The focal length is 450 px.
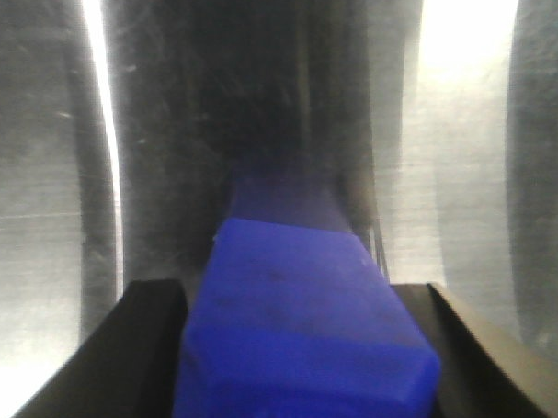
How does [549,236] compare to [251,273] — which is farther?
[549,236]

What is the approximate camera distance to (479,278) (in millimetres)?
138

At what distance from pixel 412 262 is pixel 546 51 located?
0.230 feet

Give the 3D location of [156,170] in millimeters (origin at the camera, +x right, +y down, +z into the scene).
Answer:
(-35, -11, 128)

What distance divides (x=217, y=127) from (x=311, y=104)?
2.7 cm

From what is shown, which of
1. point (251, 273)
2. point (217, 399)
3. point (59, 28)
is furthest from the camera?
point (59, 28)

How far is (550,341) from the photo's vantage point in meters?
0.145

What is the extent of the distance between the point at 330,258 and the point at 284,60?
0.189 feet

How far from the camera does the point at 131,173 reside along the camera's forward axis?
0.129 meters

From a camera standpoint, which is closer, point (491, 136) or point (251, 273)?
point (251, 273)

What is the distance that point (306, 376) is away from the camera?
0.063 m

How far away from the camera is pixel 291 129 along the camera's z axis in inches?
5.06

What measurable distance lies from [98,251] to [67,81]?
49 millimetres

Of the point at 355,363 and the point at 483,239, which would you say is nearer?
the point at 355,363

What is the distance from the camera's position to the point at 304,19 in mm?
122

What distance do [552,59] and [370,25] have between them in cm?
5.2

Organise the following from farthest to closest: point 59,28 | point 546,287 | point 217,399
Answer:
1. point 546,287
2. point 59,28
3. point 217,399

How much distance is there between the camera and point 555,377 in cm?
7.1

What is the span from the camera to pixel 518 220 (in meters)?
0.135

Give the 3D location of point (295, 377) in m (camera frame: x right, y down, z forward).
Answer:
(0.002, 0.023, 0.063)

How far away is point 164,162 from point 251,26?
1.77 inches

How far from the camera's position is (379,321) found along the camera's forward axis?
0.242 ft

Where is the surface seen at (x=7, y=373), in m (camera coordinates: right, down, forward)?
(-0.082, 0.050, 0.139)
